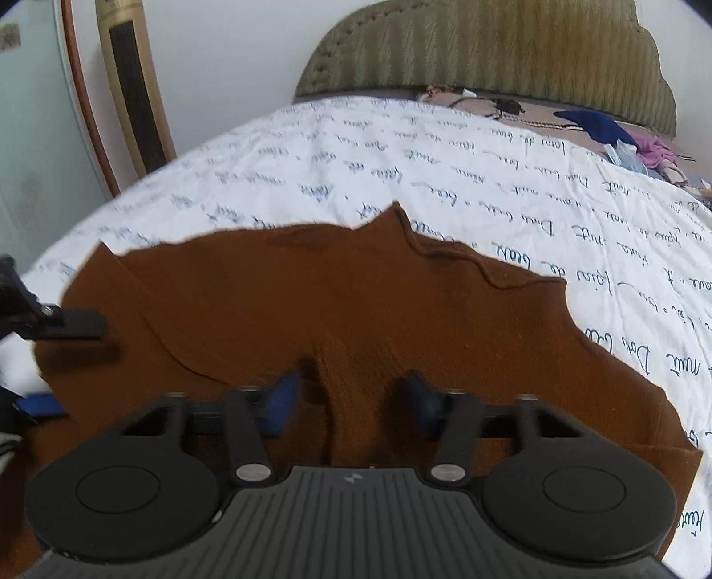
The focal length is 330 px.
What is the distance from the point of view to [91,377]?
5.57 inches

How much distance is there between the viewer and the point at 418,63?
0.842 metres

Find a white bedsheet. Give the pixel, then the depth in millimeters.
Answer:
(400, 177), 323 millimeters

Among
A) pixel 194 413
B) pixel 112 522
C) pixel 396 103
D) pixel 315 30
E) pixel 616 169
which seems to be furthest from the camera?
pixel 315 30

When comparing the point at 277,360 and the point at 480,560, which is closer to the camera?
the point at 480,560

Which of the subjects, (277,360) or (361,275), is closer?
(277,360)

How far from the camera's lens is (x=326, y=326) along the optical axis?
19.8 cm

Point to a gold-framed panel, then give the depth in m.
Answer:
(129, 84), 0.569 m

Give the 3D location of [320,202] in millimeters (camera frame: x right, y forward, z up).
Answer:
(-29, 291, 88)

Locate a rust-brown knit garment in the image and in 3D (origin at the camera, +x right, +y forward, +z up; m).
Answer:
[337, 293], at (-0.009, 0.214, 0.004)

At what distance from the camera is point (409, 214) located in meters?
0.285

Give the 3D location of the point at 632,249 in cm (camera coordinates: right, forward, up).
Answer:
(29.3, 25.3, 5.3)

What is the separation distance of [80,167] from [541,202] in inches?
48.27

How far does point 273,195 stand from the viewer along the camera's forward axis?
30.0 cm

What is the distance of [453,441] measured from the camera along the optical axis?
0.068 m

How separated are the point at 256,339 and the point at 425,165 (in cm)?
26.7

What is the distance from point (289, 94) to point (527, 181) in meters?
0.854

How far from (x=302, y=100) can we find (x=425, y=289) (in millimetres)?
947

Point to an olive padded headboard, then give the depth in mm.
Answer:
(489, 48), 815 mm

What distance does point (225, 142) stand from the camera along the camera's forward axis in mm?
472

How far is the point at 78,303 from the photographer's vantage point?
179 millimetres
